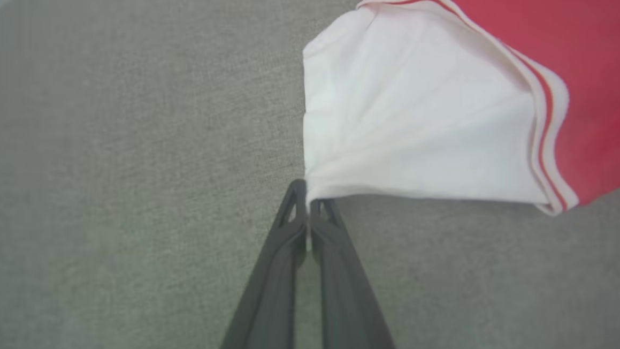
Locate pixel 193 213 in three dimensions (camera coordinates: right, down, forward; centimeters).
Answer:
(-5.9, 2.0, 13.6)

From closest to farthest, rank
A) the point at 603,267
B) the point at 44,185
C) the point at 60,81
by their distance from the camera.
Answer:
the point at 603,267, the point at 44,185, the point at 60,81

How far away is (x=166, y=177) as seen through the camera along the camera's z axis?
0.474ft

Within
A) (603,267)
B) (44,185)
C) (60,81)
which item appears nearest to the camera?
(603,267)

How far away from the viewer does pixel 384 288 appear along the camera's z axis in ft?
0.384

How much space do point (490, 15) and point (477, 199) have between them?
0.404 feet

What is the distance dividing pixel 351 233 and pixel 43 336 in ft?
0.534

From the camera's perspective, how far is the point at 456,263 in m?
0.117

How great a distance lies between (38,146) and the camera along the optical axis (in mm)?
169

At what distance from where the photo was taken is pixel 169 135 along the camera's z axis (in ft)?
0.503

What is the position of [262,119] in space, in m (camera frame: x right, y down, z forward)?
(-0.026, -0.031, 0.148)

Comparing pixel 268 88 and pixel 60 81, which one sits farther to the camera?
pixel 60 81

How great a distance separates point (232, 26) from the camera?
18.0 cm

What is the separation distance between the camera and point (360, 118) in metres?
0.131

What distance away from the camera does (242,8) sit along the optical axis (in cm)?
18.7

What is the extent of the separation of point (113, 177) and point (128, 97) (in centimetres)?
5.6

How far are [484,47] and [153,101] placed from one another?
204 mm

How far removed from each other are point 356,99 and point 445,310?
0.359 feet

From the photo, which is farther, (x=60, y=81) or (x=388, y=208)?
(x=60, y=81)

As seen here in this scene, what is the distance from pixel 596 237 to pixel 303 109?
0.158 metres

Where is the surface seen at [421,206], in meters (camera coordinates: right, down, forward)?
(0.053, 0.015, 0.124)

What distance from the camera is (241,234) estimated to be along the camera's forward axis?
0.426ft

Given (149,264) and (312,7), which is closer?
(149,264)
